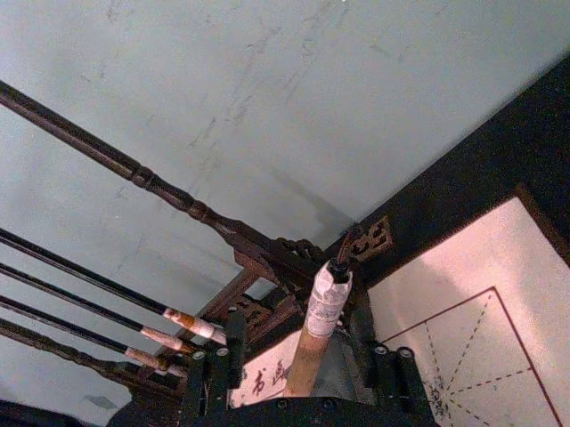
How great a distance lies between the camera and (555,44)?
0.26 meters

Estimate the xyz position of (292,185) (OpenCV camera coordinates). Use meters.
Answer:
(0.010, -0.029, 0.357)

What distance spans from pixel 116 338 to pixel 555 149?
626 millimetres

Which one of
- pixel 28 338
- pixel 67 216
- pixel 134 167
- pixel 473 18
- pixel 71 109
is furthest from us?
pixel 67 216

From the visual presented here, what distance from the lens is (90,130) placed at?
32.8 centimetres

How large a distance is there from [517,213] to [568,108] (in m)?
0.09

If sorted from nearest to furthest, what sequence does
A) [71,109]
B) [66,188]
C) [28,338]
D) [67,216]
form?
[71,109]
[28,338]
[66,188]
[67,216]

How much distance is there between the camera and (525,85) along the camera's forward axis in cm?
27.9

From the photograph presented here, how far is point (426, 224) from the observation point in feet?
0.94

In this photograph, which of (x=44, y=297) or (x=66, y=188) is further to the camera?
(x=44, y=297)

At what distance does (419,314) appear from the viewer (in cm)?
24.3

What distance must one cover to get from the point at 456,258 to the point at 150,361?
0.28 metres

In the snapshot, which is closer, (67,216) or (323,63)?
(323,63)

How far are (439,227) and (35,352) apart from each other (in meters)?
0.72

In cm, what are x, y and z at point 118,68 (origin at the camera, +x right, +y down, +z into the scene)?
(-13.6, -12.1, 28.9)

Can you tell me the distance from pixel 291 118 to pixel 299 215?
113 mm

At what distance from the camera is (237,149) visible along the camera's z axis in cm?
33.3

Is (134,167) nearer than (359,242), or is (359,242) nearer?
(134,167)

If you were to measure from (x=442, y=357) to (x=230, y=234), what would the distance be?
155 mm

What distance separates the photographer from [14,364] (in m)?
0.67

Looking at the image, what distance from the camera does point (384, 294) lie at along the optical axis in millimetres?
282

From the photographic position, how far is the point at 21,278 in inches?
10.63

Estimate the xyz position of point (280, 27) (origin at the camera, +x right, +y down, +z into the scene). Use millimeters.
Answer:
(-2, -141, 263)
